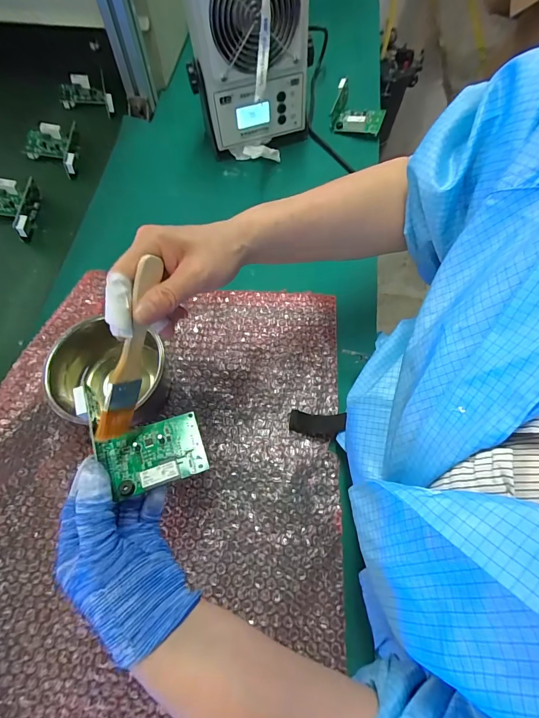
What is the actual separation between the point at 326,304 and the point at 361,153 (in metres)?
0.32

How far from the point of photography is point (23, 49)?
61.7 centimetres

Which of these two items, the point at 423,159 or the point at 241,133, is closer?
the point at 423,159

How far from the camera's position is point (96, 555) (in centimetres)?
22.5

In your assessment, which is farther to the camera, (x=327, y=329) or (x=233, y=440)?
(x=327, y=329)

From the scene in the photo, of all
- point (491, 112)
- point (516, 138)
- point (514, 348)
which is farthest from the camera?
point (491, 112)

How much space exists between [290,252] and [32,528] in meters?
0.39

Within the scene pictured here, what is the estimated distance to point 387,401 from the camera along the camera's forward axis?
30.7cm

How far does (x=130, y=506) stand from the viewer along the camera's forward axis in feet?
0.96

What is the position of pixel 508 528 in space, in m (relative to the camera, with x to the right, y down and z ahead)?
(0.099, 0.071, 0.141)

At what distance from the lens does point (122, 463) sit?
291 millimetres

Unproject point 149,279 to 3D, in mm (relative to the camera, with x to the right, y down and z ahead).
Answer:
(-88, -59, 249)

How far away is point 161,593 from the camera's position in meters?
0.24

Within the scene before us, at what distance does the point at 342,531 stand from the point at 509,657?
22.1 cm

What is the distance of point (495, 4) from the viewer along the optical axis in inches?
72.33

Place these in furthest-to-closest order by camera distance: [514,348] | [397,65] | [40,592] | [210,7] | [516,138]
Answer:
[397,65]
[210,7]
[40,592]
[516,138]
[514,348]

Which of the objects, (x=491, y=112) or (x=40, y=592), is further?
(x=40, y=592)

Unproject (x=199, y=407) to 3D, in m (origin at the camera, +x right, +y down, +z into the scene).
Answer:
(-0.084, 0.059, 0.407)

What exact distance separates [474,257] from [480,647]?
21.6 cm

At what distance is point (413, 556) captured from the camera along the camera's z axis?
187 mm

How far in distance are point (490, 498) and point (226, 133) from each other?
23.43 inches

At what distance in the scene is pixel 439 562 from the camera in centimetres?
17.4

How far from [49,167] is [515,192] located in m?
0.68
